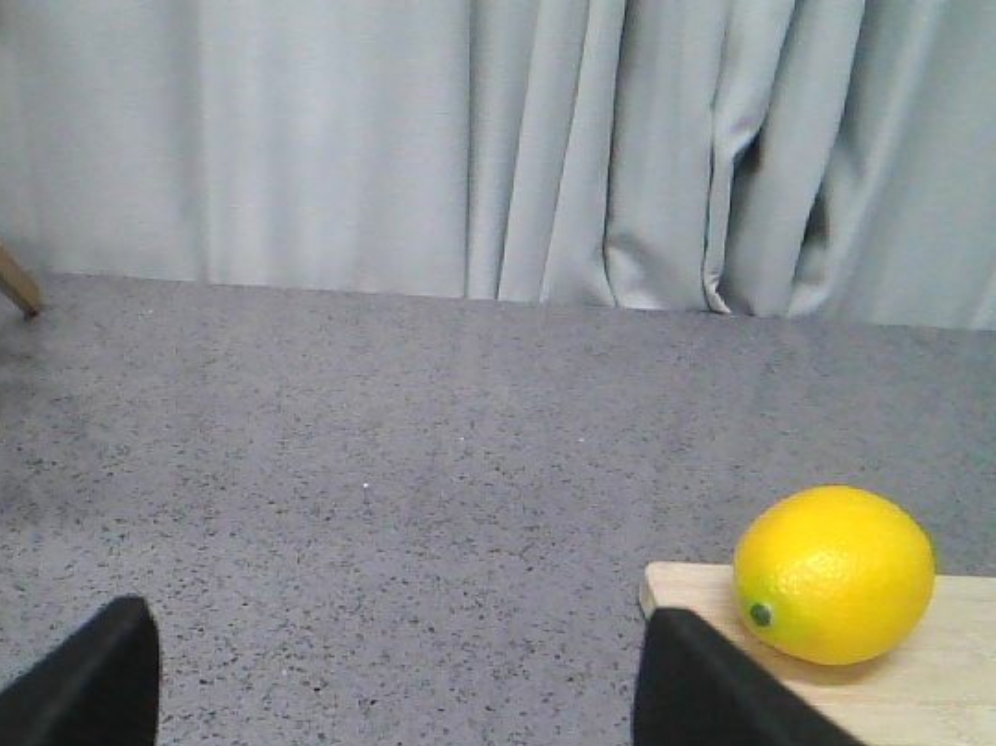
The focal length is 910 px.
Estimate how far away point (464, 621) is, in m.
0.402
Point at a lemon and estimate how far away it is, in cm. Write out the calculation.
Position in the image: (834, 567)
Edges: (734, 575), (934, 575)
Size in pixels = 934 - 734 = 200 px
Actual size ≈ 7.3 cm
Depth = focal length × actual size / size in pixels = 910 × 7.3 / 200 = 33.2 cm
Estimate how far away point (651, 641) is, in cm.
11.2
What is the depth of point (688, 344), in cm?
66.1
